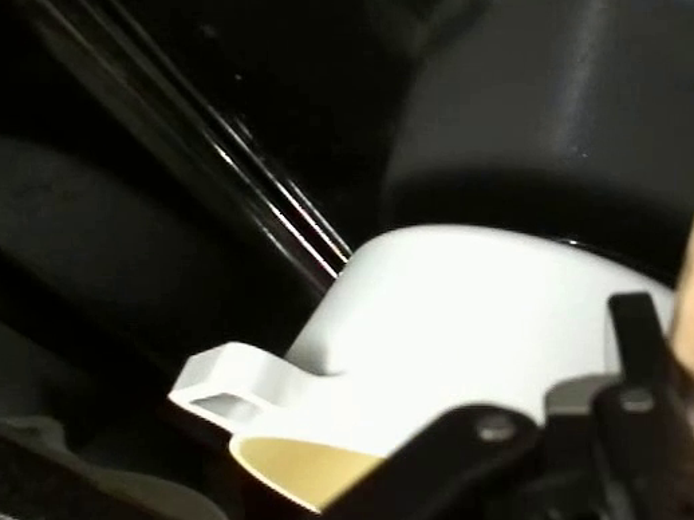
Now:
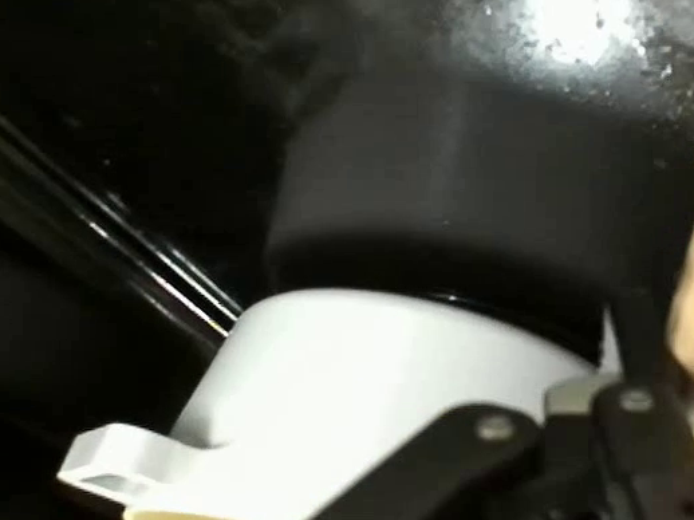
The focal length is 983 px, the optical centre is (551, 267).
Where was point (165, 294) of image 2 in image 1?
[281, 223]
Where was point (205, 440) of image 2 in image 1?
[320, 368]
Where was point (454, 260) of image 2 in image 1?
[585, 200]
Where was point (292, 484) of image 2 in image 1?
[410, 417]
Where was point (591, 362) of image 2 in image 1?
out of view
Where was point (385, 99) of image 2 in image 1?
[541, 8]
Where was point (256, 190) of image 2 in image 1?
[387, 114]
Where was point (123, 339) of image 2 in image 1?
[236, 269]
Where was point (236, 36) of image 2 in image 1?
out of view
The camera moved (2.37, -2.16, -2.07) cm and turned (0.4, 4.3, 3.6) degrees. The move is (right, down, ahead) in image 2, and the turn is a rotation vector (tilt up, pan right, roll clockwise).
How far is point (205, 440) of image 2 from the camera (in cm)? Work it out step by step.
Match in image 1: (320, 368)
Lens distortion: small
With the camera's turn undone = (320, 368) rotated by (-0.4, -4.3, -3.6) degrees = (248, 394)
Disparity in y = 394 − 440 = -46 px
Pixels from centre = 394 − 267 = 127 px
Depth = (focal length × move down − pixels from centre × move ahead) / disparity = (983 × (-2.16) − 127 × (-2.07)) / (-46) = (-2123.28 − (-262.89)) / (-46) = -1860.39 / (-46) = 40.4 cm
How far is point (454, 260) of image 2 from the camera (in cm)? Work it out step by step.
Match in image 1: (585, 200)
Lens distortion: small
With the camera's turn undone = (585, 200) rotated by (-0.4, -4.3, -3.6) degrees = (507, 207)
Disparity in x = 507 − 454 = 53 px
Pixels from centre = 507 − 551 = -44 px
Depth = (focal length × move right − pixels from centre × move ahead) / disparity = (983 × 2.37 − (-44) × (-2.07)) / 53 = (2329.71 − 91.08) / 53 = 2238.63 / 53 = 42.2 cm
